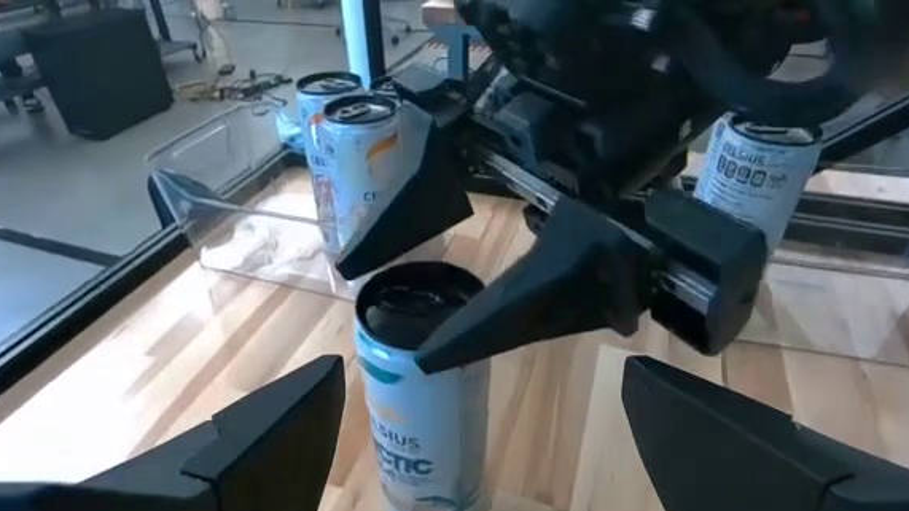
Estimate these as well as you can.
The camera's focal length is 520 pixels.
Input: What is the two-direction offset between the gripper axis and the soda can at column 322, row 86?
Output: 0.108 meters left, 0.068 meters up
